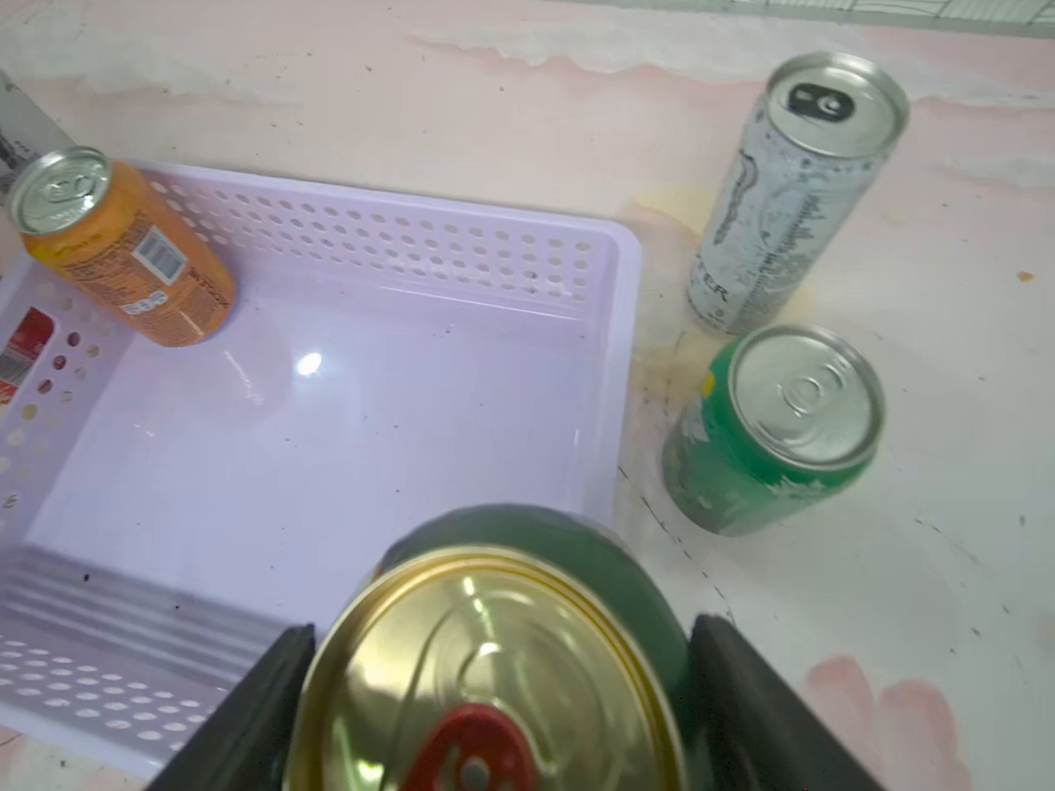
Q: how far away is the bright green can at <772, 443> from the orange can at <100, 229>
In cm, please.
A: approx. 32 centimeters
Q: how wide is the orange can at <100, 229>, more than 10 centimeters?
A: no
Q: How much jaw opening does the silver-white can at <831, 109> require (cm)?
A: approx. 5 centimeters
